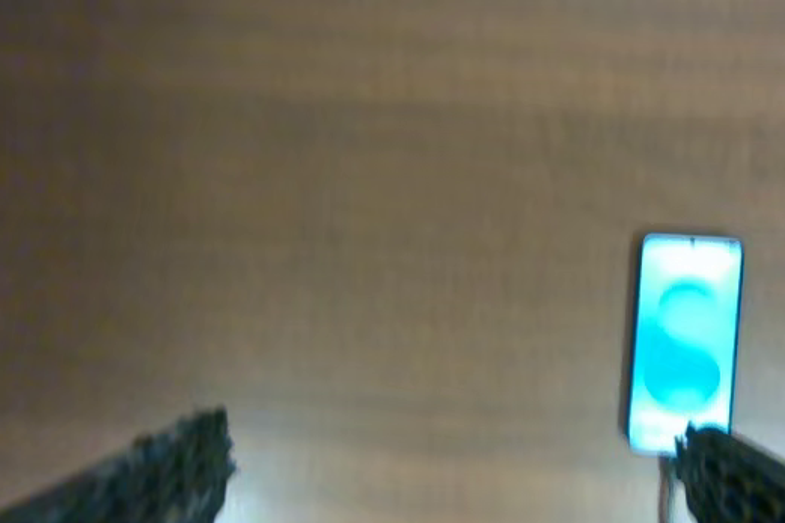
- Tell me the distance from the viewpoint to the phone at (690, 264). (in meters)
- 0.360 meters
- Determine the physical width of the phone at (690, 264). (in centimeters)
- 7.5 centimeters
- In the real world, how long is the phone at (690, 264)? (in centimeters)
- 15.1 centimeters
